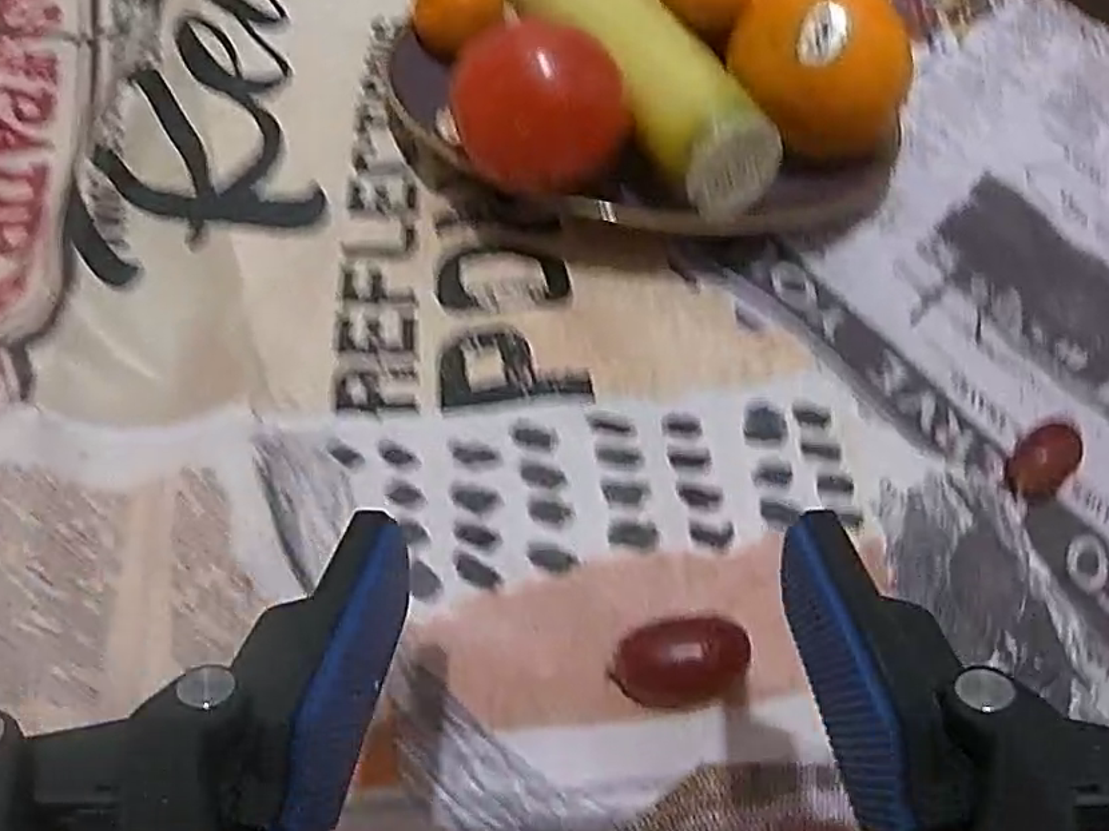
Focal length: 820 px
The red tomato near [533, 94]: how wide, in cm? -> Just about 5 centimetres.
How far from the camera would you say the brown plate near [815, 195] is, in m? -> 0.26 metres from the camera.
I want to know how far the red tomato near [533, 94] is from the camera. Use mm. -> Approximately 210 millimetres.
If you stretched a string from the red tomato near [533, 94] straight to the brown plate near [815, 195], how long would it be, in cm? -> Straight line: 11 centimetres.
